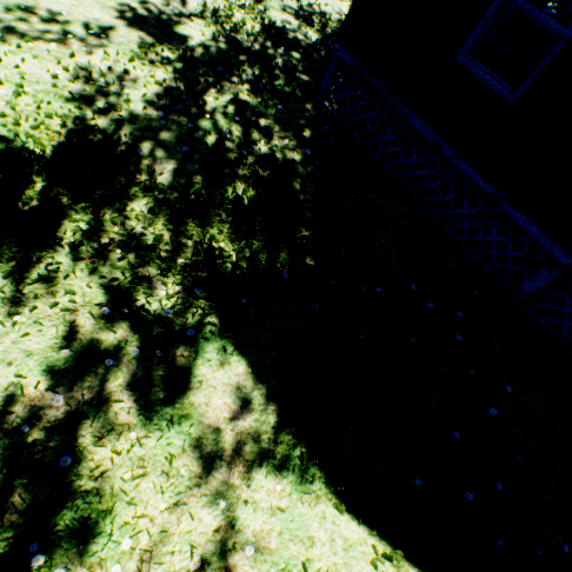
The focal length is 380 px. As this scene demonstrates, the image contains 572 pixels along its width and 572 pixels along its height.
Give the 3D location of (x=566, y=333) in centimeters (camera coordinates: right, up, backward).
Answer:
(404, -69, -562)

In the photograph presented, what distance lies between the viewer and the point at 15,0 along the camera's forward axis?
596cm

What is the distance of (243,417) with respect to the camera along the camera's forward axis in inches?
139

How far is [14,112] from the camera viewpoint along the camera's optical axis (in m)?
4.64

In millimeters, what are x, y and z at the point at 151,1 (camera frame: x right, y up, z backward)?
(-2725, 5701, -7468)

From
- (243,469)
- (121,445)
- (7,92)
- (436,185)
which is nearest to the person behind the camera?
(121,445)

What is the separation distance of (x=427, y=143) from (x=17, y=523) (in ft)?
22.2

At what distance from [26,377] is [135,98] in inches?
174

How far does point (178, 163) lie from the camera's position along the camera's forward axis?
516 cm

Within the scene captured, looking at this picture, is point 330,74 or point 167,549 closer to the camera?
point 167,549

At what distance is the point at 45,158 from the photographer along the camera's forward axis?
173 inches

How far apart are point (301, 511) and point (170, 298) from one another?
2351mm

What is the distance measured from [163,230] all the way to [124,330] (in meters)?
1.38

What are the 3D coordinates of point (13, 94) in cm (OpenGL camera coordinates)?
(-356, 249, -476)

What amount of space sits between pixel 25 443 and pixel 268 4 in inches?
422

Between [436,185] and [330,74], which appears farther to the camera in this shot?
[330,74]

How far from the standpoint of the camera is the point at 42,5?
614 centimetres

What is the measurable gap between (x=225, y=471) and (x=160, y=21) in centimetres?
797

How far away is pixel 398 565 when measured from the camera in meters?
3.06

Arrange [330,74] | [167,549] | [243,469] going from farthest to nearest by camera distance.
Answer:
[330,74]
[243,469]
[167,549]

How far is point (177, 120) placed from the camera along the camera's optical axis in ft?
18.6

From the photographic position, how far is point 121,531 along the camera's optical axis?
2.70m

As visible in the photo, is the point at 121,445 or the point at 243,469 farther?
the point at 243,469
